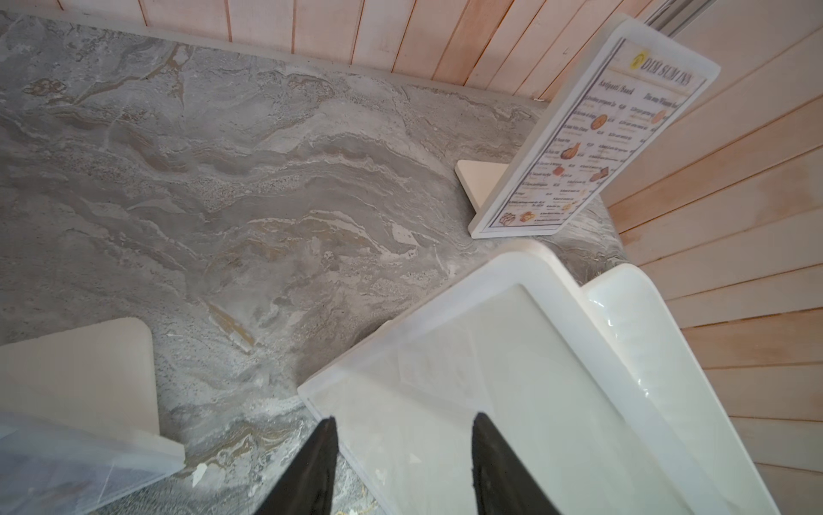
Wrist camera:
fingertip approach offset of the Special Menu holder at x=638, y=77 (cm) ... 21.0
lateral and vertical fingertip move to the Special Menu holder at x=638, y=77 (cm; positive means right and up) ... 19.1, 10.8
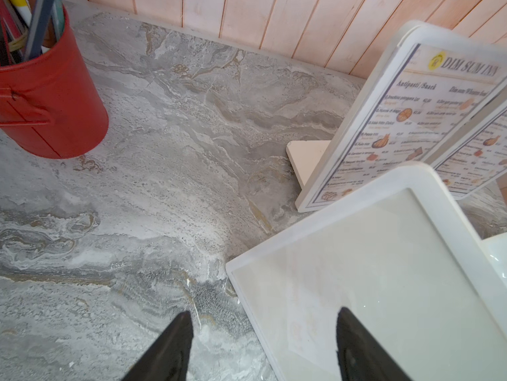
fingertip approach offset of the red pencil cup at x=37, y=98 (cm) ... 12.6
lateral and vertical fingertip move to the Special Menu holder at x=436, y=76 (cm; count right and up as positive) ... 14.7, 8.4
